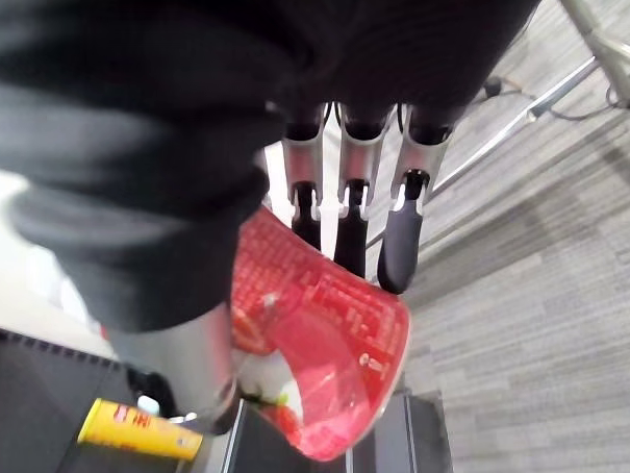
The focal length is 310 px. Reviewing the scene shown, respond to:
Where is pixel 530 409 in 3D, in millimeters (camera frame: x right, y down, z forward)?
(446, 359, 644)

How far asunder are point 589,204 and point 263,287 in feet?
2.996

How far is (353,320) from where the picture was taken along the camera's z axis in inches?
3.92

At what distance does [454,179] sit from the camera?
93.0cm

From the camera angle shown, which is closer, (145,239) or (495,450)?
(145,239)

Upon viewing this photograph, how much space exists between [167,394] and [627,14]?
123.9 centimetres

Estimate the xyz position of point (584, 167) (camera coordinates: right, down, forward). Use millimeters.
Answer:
(657, -168, 791)

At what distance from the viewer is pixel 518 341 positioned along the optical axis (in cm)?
72.6

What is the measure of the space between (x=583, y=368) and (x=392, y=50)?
31.28 inches

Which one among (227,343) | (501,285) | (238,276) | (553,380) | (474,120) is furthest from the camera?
(474,120)

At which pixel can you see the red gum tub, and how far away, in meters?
(324, 348), 0.096 meters

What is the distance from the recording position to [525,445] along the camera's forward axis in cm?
62.0

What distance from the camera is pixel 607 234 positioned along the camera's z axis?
2.237 feet

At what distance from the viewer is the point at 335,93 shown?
0.082 m

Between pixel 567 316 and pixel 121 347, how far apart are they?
0.848 meters

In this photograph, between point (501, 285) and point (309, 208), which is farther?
point (501, 285)

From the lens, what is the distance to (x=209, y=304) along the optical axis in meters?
0.066

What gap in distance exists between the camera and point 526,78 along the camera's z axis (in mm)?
1094
